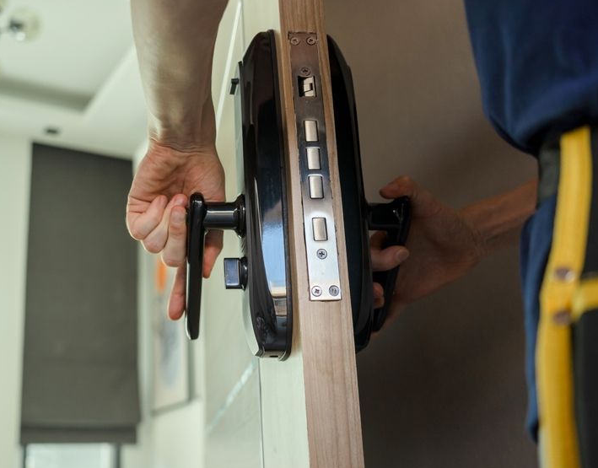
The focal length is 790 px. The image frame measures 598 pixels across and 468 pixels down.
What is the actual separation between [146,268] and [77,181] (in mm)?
731

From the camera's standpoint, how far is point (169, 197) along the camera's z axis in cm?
88

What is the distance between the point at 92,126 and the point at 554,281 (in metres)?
4.76

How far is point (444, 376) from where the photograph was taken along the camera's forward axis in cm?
102

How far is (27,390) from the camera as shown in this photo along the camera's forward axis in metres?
4.62

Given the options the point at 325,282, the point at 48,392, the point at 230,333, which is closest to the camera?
the point at 325,282

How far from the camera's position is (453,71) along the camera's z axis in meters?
1.09

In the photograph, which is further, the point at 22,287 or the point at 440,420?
the point at 22,287

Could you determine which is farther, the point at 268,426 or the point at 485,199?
the point at 485,199

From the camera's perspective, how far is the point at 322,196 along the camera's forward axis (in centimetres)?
54

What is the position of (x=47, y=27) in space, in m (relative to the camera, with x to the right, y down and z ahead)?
(-1.33, -1.09, 4.17)

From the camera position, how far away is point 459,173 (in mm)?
1066

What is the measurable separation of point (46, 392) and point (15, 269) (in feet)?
2.54

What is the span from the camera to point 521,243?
456mm

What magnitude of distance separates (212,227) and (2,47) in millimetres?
4082

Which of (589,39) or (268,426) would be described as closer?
(589,39)

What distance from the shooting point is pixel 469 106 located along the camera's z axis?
1.06 m

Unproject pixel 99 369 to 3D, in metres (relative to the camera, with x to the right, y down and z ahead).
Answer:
(-1.25, 0.85, 4.88)

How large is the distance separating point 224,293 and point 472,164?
0.37 m

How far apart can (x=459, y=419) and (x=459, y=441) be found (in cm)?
3

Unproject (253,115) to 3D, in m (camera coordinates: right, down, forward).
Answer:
(-0.04, -0.10, 0.64)

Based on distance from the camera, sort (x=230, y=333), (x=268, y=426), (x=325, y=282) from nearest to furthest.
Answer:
(x=325, y=282)
(x=268, y=426)
(x=230, y=333)

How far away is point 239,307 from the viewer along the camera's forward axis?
87cm
